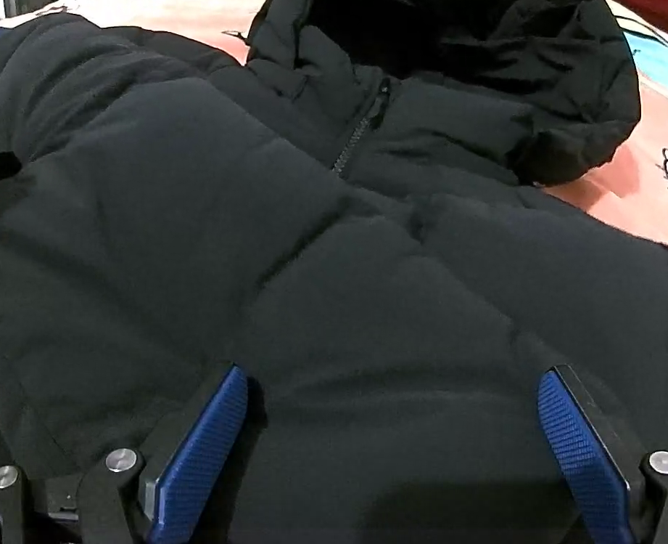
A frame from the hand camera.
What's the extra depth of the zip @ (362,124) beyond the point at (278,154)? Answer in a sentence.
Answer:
That's about 12.8 centimetres.
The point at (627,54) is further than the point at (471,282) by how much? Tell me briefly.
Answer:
About 13.3 centimetres further away.
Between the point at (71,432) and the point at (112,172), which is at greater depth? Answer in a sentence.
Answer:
The point at (112,172) is farther.
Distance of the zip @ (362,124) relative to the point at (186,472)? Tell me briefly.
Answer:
About 24.7 centimetres.
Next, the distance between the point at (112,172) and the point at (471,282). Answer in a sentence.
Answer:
My estimate is 13.4 centimetres.
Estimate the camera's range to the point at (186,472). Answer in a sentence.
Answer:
That's 7.5 centimetres.
